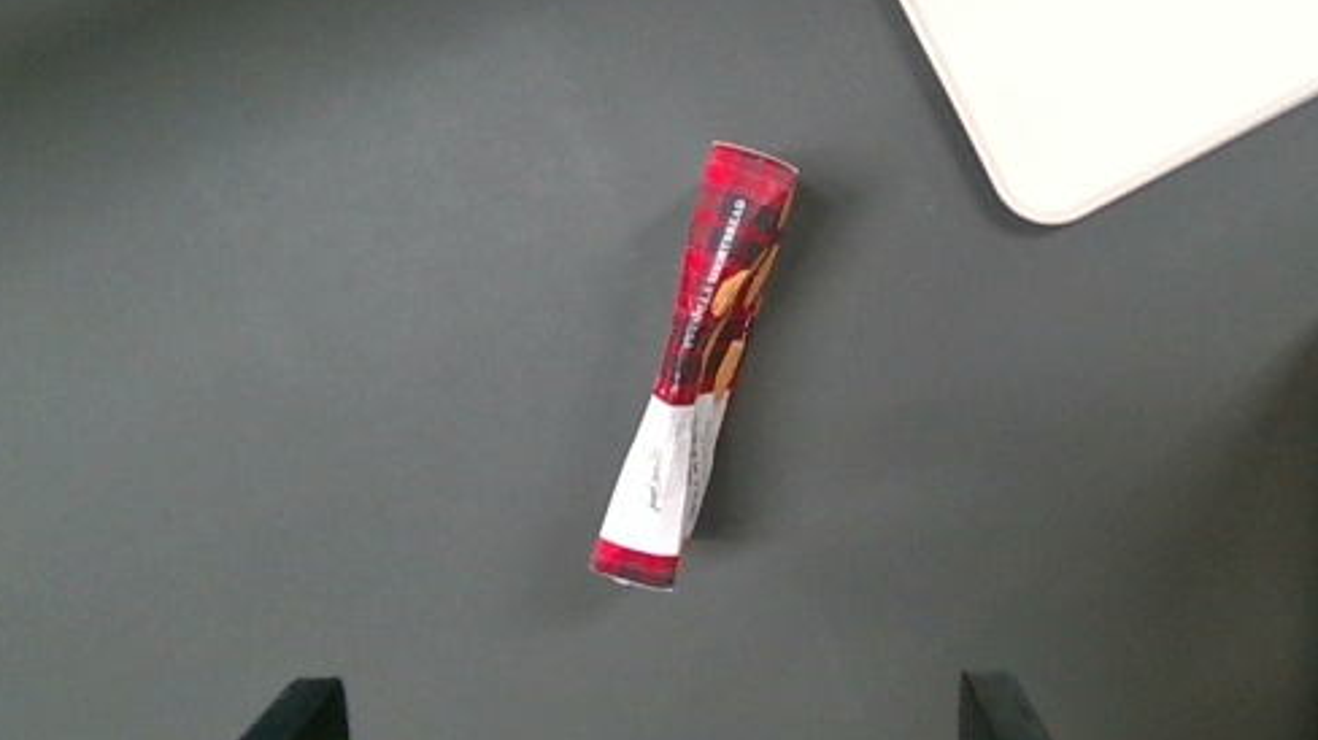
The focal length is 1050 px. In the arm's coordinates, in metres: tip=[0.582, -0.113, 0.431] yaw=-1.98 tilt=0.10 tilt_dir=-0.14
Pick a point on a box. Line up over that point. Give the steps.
Box: pixel (698, 365)
Spot straight below the gripper: (715, 396)
Offset right in the image ≈ -0.007 m
Offset up in the image ≈ 0.021 m
Image right, in the arm's axes = (cos(yaw), sin(yaw)) = (cos(-1.98), sin(-1.98)) = (-0.398, -0.917)
Image up, in the arm's axes = (-sin(yaw), cos(yaw)) = (0.917, -0.398)
Move = offset right × image right + offset up × image up = -0.007 × (-0.398, -0.917) + 0.021 × (0.917, -0.398) = (0.022, -0.002) m
Goal = tip + move = (0.582, -0.113) + (0.022, -0.002) = (0.604, -0.115) m
Distance to move = √(0.022² + (-0.002)²) = 0.022 m
Lined up to begin with (within 0.02 m)? 0.022 ≥ 0.02, so no
